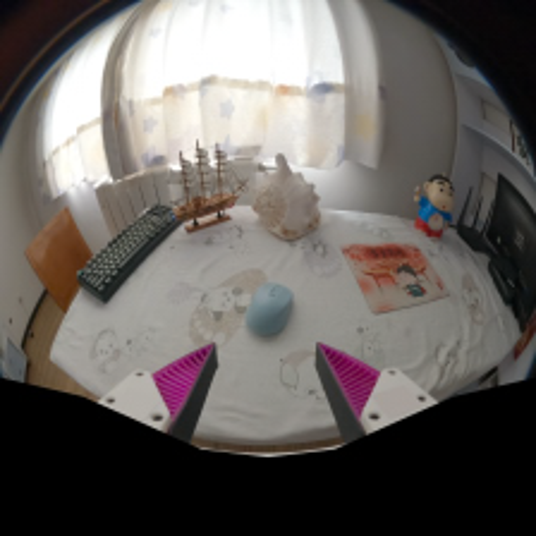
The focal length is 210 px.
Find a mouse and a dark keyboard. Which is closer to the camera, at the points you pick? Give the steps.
Mouse: at (269, 312), depth ≈ 30.5 cm
Dark keyboard: at (106, 271), depth ≈ 34.5 cm
Compare the depths: 30.5 < 34.5
Closer to the camera: mouse
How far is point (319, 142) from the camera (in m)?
0.581
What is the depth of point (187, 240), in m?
0.493
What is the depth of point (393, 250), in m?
0.483
